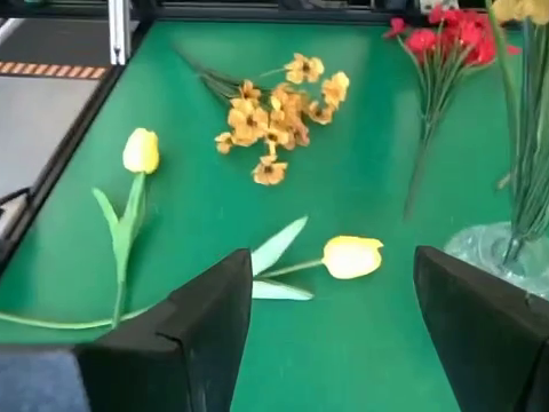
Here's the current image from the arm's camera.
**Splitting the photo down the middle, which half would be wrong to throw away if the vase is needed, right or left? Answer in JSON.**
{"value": "right"}

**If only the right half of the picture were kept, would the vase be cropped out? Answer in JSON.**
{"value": "no"}

